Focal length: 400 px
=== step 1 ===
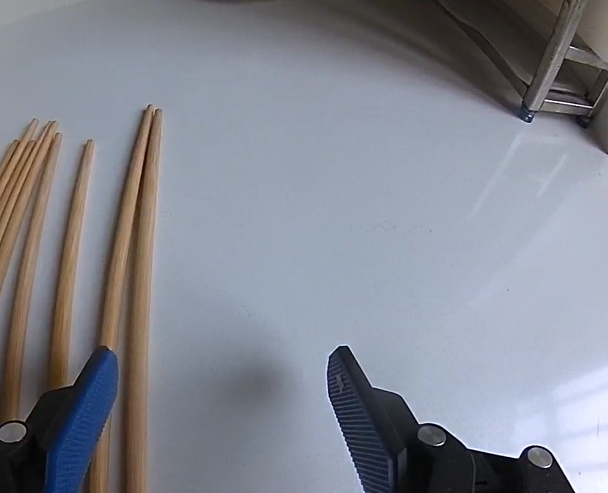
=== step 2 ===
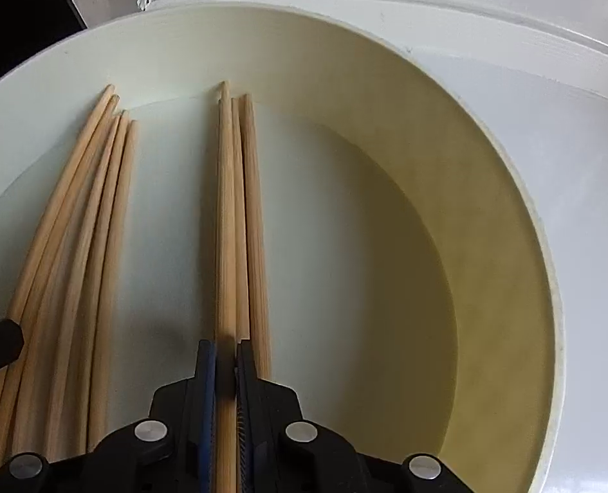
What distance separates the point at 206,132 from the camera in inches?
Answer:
7.5 in
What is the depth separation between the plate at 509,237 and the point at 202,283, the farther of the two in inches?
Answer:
1.8 in
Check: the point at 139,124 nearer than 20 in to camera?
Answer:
yes
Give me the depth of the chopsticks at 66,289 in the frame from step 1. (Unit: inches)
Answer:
5.6 in
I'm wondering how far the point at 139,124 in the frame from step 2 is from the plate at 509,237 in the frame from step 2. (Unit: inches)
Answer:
7.3 in
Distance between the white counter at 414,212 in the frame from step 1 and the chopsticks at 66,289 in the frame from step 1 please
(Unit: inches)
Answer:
6.3 in
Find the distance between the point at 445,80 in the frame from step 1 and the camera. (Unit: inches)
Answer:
9.6 in
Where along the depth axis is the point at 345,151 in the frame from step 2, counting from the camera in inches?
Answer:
7.2 in
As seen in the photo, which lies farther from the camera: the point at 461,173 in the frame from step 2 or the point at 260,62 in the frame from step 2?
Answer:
the point at 260,62 in the frame from step 2
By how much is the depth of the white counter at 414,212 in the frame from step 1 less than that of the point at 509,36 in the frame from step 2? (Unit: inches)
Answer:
1.9 in
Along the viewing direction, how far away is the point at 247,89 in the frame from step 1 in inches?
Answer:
8.6 in
